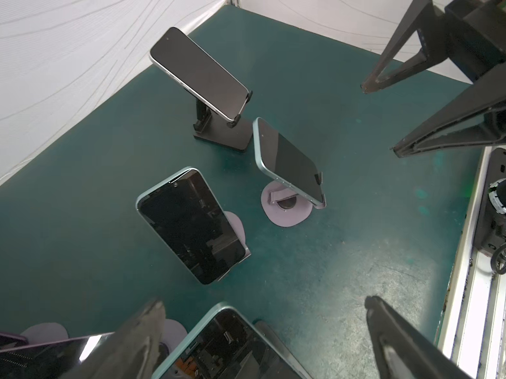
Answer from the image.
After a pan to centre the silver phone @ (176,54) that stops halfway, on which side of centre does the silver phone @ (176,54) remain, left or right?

left

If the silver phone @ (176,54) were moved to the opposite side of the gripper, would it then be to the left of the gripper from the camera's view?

no

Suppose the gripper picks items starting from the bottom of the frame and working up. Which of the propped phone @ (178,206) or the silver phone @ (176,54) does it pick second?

the silver phone

